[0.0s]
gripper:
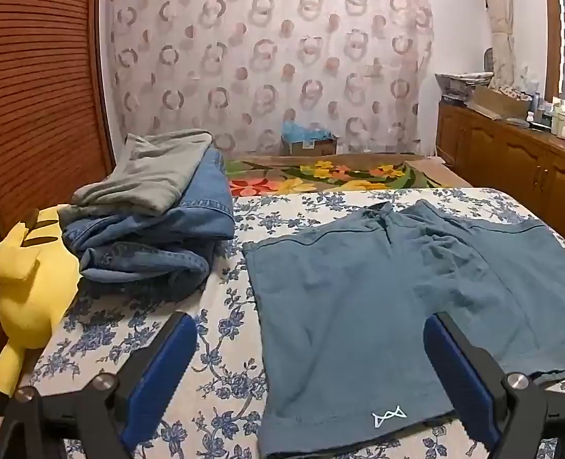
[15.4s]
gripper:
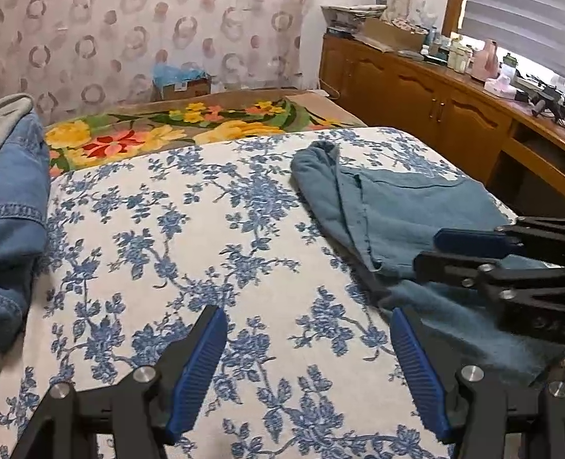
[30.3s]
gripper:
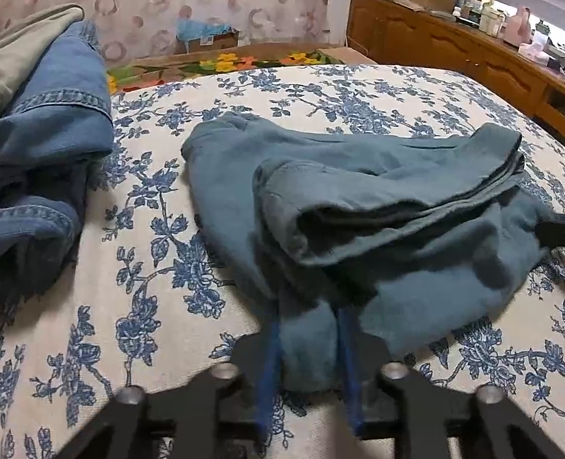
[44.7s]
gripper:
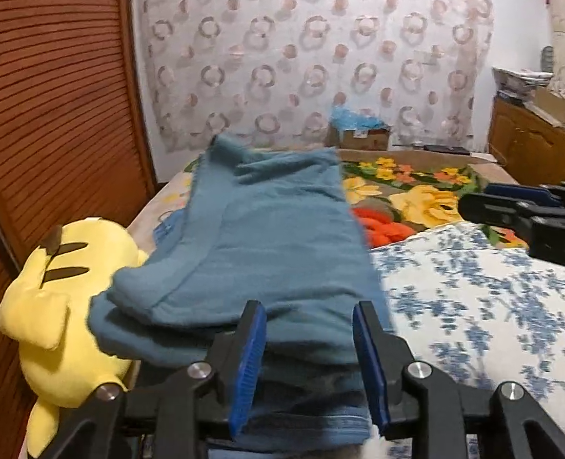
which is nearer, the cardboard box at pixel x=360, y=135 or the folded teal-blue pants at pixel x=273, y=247 folded teal-blue pants
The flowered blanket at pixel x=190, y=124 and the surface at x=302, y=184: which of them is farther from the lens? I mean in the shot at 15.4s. flowered blanket at pixel x=190, y=124
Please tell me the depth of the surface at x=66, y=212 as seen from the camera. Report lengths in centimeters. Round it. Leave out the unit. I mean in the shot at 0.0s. 29
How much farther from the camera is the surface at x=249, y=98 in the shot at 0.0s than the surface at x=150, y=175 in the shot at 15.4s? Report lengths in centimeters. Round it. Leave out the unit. 169
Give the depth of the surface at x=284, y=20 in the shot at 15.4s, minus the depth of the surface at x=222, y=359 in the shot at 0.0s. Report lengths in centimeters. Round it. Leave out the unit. 152
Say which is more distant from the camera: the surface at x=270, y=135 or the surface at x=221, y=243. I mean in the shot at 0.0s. surface at x=270, y=135
